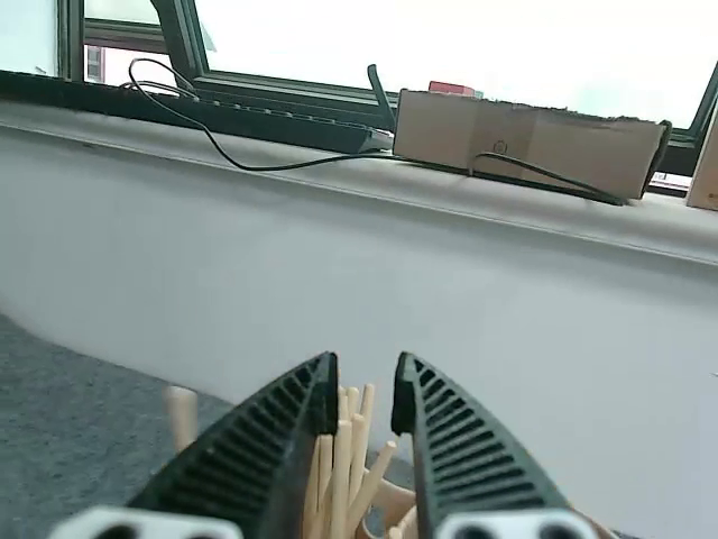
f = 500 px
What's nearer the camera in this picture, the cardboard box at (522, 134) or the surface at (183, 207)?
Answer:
The cardboard box at (522, 134)
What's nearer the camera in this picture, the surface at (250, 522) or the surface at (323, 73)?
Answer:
The surface at (250, 522)
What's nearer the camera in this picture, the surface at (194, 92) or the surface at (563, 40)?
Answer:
The surface at (563, 40)
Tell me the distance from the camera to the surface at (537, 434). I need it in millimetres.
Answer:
417 mm
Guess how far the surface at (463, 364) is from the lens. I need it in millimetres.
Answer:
424 mm
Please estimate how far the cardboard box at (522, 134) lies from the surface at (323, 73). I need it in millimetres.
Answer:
536 mm
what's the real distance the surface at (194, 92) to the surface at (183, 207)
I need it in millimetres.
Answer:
456 mm
